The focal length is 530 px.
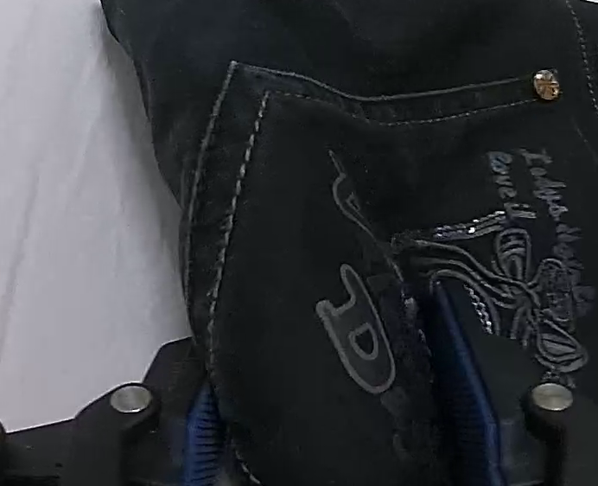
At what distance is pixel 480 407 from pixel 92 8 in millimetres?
195

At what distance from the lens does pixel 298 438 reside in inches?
3.62

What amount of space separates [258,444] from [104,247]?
82 millimetres

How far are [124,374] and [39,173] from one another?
0.068 m

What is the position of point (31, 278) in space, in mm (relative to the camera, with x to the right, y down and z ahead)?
(-76, 12, 138)

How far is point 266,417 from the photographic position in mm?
92

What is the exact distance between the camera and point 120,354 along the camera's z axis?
0.134 m

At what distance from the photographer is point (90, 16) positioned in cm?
18.3

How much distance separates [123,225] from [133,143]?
0.029 metres

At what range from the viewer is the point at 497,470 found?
0.065 m

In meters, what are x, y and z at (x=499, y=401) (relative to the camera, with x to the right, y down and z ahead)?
(0.031, 0.026, 0.078)

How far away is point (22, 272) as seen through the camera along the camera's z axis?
0.451ft

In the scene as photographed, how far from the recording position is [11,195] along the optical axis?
0.481ft

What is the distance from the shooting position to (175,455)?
0.246 feet

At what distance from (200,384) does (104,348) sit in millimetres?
54

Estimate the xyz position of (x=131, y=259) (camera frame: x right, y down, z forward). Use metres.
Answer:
(-0.048, 0.006, 0.147)

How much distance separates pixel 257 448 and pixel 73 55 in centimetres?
15.3

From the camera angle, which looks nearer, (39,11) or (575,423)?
(575,423)

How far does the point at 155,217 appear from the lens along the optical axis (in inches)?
6.09
